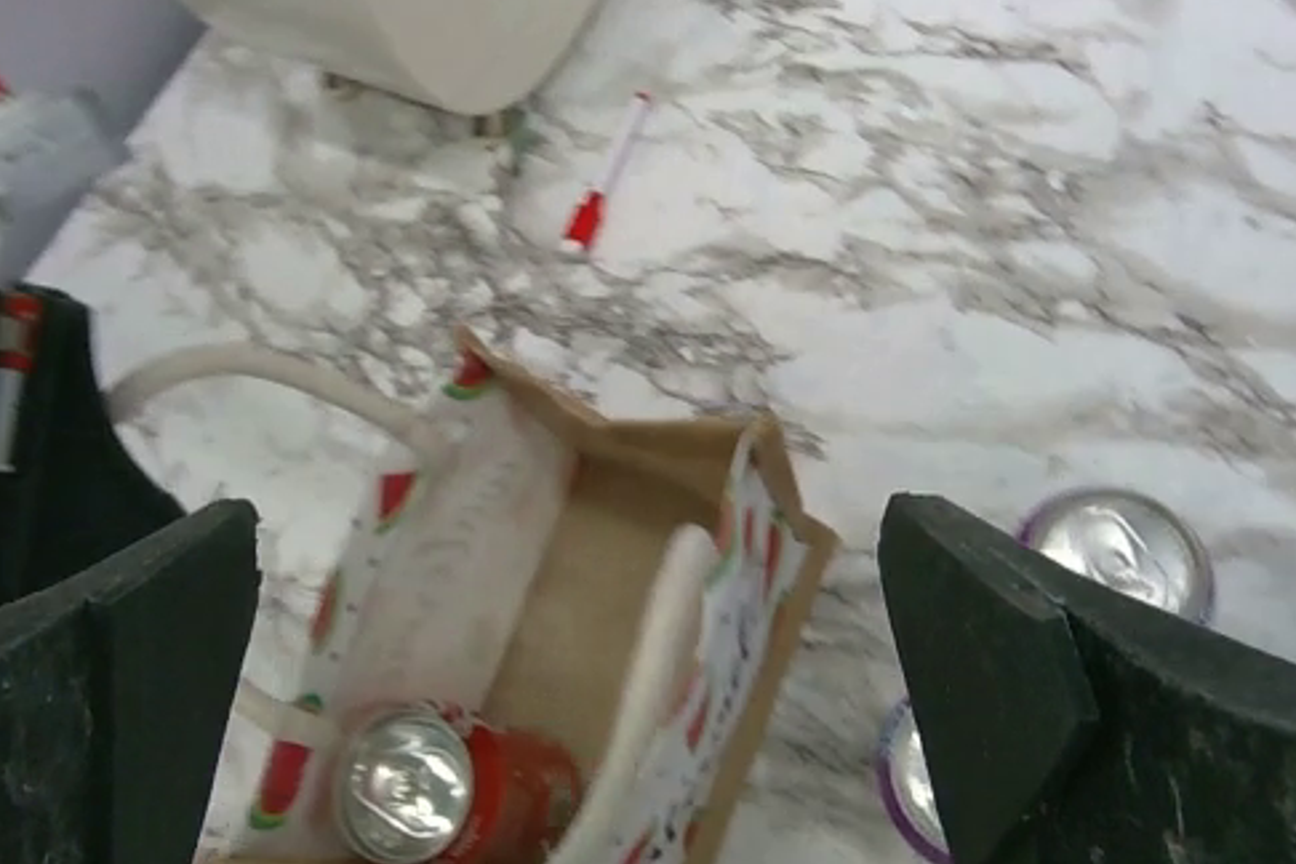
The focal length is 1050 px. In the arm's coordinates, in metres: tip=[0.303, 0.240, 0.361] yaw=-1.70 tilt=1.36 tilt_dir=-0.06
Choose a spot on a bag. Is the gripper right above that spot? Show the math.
Bag: at (574, 620)
Where the gripper would land: (827, 777)
Error right in the picture ≈ -0.112 m
Error up in the picture ≈ 0.075 m
Picture right, in the arm's axes = (cos(yaw), sin(yaw)) = (cos(-1.70), sin(-1.70)) = (-0.129, -0.992)
Picture up, in the arm's axes = (-sin(yaw), cos(yaw)) = (0.992, -0.129)
Move = error right × picture right + error up × picture up = -0.112 × (-0.129, -0.992) + 0.075 × (0.992, -0.129) = (0.089, 0.101) m
Target = tip + move = (0.303, 0.240) + (0.089, 0.101) = (0.392, 0.341) m
Distance to move = √(0.089² + 0.101²) = 0.135 m
Lined up (within 0.02 m)? 0.135 ≥ 0.02, so no
